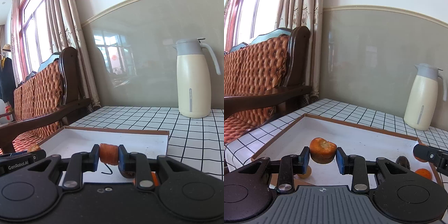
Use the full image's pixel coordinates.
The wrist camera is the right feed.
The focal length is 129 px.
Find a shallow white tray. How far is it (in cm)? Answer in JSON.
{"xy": [357, 138], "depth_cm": 33.0}
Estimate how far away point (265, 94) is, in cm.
43.2
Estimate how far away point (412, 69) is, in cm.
47.7
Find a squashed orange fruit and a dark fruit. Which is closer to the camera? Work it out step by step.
Squashed orange fruit: at (322, 149), depth: about 13.7 cm
Dark fruit: at (403, 162), depth: about 20.9 cm
Depths: 13.7 < 20.9
Closer: squashed orange fruit
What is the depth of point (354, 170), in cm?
7.8
